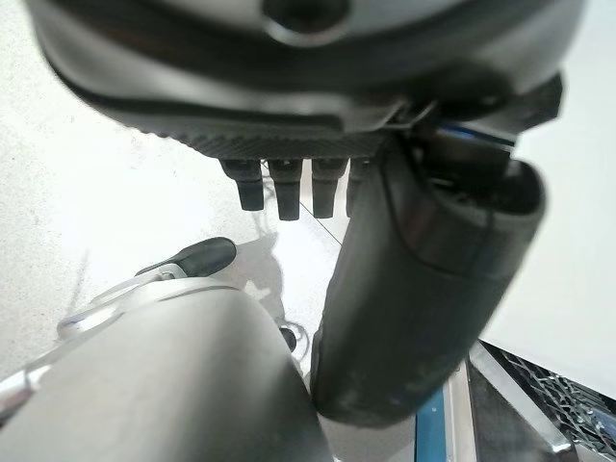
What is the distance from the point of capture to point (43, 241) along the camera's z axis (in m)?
0.543

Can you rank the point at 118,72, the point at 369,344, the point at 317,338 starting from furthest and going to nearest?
the point at 317,338 > the point at 369,344 > the point at 118,72

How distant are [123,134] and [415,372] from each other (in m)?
0.692

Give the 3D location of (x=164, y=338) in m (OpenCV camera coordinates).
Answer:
(-0.050, 0.030, 0.093)

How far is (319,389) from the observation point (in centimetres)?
8.5

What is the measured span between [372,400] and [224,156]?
73mm

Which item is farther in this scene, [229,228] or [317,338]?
[229,228]

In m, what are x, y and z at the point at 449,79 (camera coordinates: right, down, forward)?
(0.022, -0.028, 0.050)

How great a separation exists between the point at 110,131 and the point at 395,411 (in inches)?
27.60

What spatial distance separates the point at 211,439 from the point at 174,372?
0.021 metres

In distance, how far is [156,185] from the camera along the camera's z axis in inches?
22.95

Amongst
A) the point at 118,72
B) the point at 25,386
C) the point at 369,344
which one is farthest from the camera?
the point at 25,386

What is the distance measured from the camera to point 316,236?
656 mm

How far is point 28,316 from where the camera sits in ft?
1.774

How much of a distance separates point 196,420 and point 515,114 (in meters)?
0.097

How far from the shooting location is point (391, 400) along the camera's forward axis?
0.072 meters

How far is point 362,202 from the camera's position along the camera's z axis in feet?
0.204

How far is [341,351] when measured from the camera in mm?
71

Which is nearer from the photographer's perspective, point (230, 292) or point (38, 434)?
point (38, 434)

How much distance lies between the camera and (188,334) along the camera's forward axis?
0.095 m

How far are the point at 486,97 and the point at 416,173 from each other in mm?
20

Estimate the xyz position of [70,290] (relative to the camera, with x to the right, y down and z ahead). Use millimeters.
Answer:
(-473, 87, 555)

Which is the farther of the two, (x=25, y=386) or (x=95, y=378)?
(x=25, y=386)
